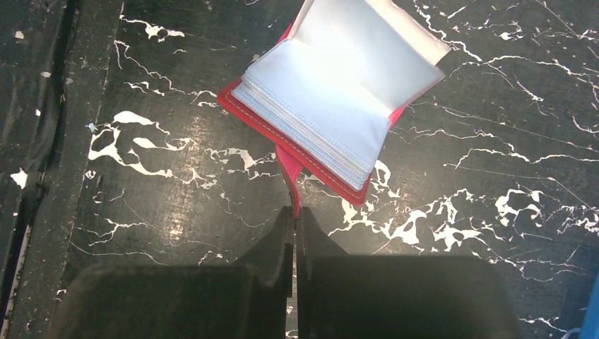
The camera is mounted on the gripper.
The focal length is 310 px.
Distance of pixel [395, 50] from the lens? A rough figure will do.
21 centimetres

How far does pixel [351, 229] lie from the point of view of this shot? A rough figure will do.
23 centimetres

how far away is pixel [205, 89] from the camera in this shot
A rough figure will do.
22 centimetres

how far away is pixel [30, 53] from the camera in this shot
A rough figure will do.
21 centimetres

Guess how far pixel [297, 96] is from the lens. A rough figure will do.
18 centimetres

Please tell me the depth of pixel [482, 131] as seen from the camera. A rough figure will do.
24 centimetres

